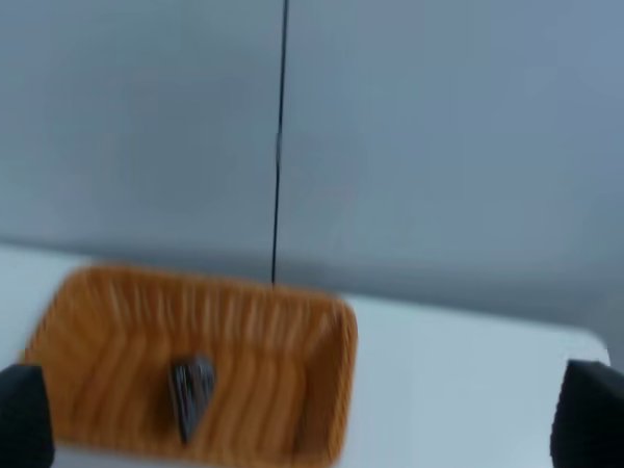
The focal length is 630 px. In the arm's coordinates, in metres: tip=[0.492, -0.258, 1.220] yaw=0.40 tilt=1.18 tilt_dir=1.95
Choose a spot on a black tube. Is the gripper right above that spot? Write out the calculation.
Black tube: pixel (192, 393)
Going straight down, the gripper lands: below the picture
Error right in the picture ≈ -0.056 m
Error up in the picture ≈ 0.231 m
Picture right, in the arm's axes = (cos(yaw), sin(yaw)) = (cos(0.40), sin(0.40)) = (0.921, 0.389)
Picture up, in the arm's axes = (-sin(yaw), cos(yaw)) = (-0.389, 0.921)
Move = error right × picture right + error up × picture up = -0.056 × (0.921, 0.389) + 0.231 × (-0.389, 0.921) = (-0.141, 0.191) m
Target = tip + move = (0.492, -0.258) + (-0.141, 0.191) = (0.351, -0.067) m
Distance to move = √((-0.141)² + 0.191²) = 0.237 m
Lined up (within 0.02 m)? 0.237 ≥ 0.02, so no
